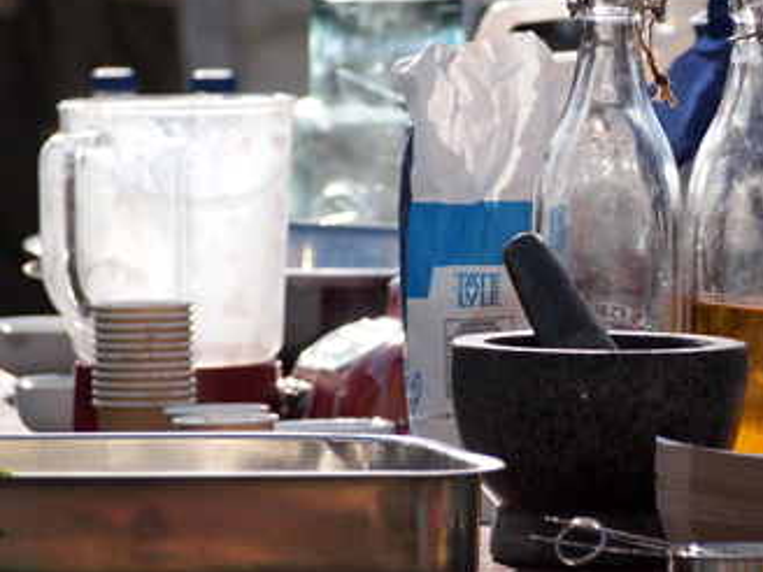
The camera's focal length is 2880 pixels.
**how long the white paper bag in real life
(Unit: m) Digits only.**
0.27

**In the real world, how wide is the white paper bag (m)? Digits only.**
0.09

